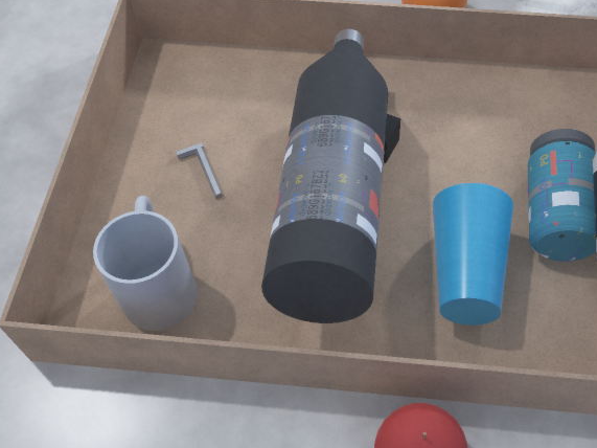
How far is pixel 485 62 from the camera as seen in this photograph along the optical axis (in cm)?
87.1

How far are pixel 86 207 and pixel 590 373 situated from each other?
1.650 ft

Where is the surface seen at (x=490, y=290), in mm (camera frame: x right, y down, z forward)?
(161, 56, 654)

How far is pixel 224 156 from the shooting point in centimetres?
82.4

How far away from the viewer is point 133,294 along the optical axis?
663 millimetres

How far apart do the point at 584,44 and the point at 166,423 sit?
0.572 metres

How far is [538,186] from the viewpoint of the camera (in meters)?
0.716

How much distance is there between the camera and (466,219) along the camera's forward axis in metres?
0.682

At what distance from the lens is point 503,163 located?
0.796m

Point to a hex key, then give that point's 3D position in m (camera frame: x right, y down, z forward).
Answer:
(205, 166), at (-0.094, -0.058, 0.808)

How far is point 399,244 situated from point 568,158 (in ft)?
0.576

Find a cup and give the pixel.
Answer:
(472,251)

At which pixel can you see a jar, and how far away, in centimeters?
[561, 195], 69.4 centimeters

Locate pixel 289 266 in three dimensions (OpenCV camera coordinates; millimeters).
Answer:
(-7, 32, 594)

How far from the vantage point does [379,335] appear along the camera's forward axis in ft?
2.314

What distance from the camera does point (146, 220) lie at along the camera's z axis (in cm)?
68.9

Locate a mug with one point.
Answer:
(141,256)
